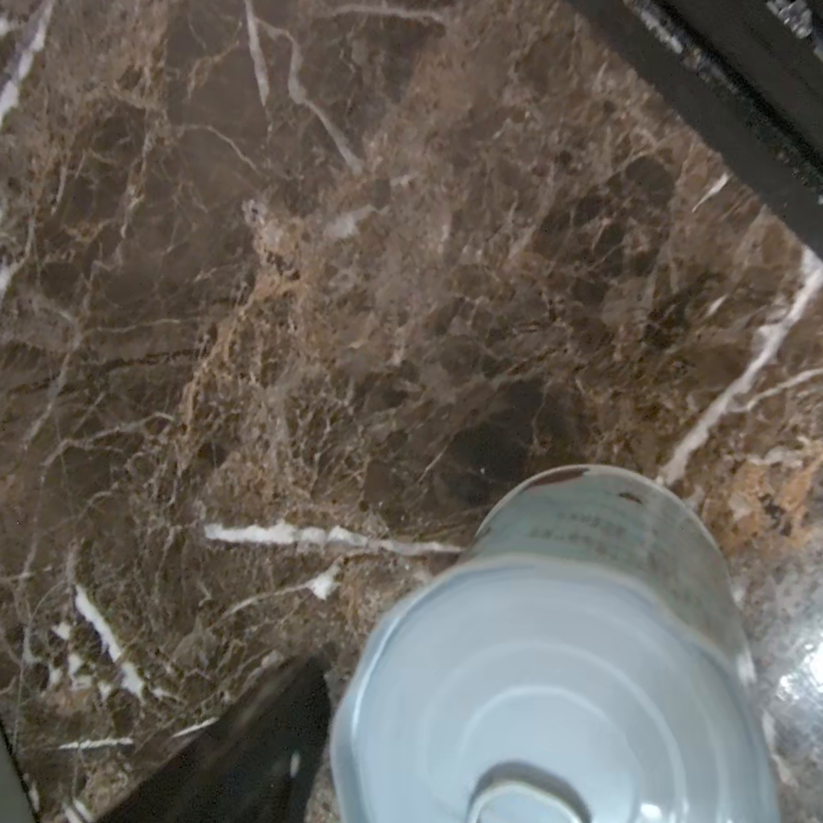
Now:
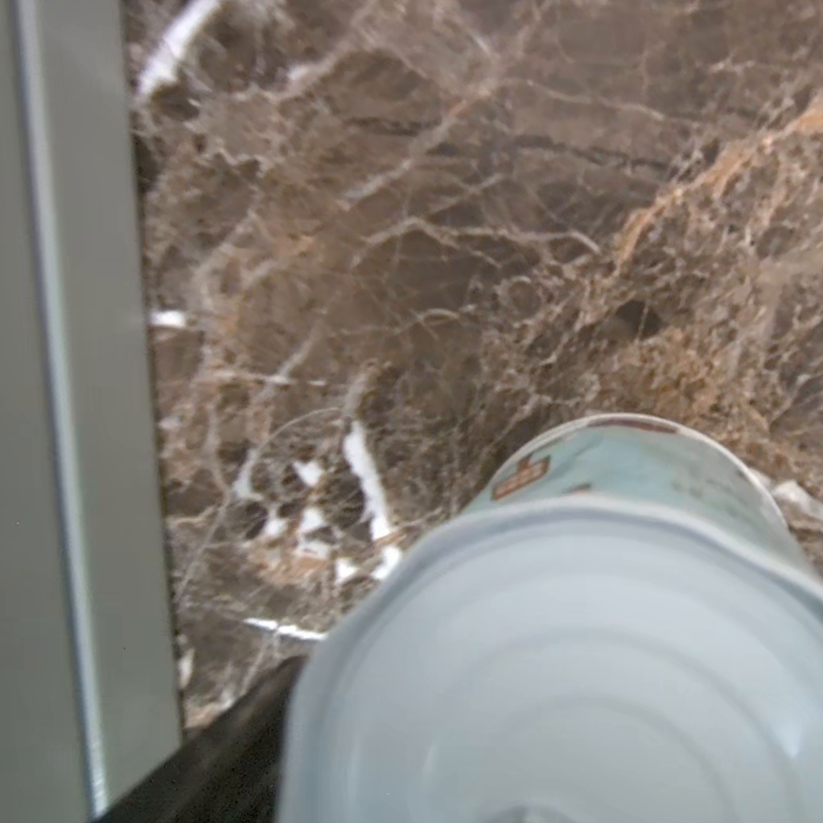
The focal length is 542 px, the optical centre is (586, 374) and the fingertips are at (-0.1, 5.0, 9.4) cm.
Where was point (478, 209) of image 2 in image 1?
[98, 419]
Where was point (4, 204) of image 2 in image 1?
out of view
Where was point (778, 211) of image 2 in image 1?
[263, 354]
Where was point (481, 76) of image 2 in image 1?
[72, 335]
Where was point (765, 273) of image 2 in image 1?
[271, 396]
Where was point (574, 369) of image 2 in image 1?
[187, 502]
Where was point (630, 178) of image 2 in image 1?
[174, 366]
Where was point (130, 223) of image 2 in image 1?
out of view
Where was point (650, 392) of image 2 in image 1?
[235, 500]
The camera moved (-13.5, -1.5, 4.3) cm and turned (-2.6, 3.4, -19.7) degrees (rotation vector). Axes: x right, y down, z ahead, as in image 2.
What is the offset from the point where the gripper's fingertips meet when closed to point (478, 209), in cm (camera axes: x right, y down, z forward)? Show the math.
Same point in image 1: (98, 419)
Lens distortion: small
Without the rotation = (98, 419) rotated by (2.6, -3.4, 19.7) degrees = (53, 214)
Shift in x = 53 - 478 = -425 px
Pixels from centre = 53 - 586 = -533 px
Depth = (focal length × move right - pixels from centre × move ahead) / shift = (542 × (-13.5) - (-533) × 4.3) / (-425) = (-7317 - (-2291.9)) / (-425) = -5025.1 / (-425) = 11.8 cm
Right of the camera ≈ -2.4 cm
Down from the camera ≈ -3.4 cm
Offset = (right, down, depth) - fingertips = (-2.4, -3.4, 11.8) - (-0.1, 5.0, 9.4) = (-2.3, -8.4, 2.4) cm
Between the fingers? no
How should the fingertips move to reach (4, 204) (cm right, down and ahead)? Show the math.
Same point in image 1: out of view, so can't triangulate
Depth by eye ≈ 10.5 cm
Right of the camera ≈ -11.3 cm
Down from the camera ≈ -3.1 cm
Offset = (right, down, depth) - fingertips = (-11.3, -3.1, 10.5) - (-0.1, 5.0, 9.4) = (-11.2, -8.1, 1.1) cm
Between the fingers? no
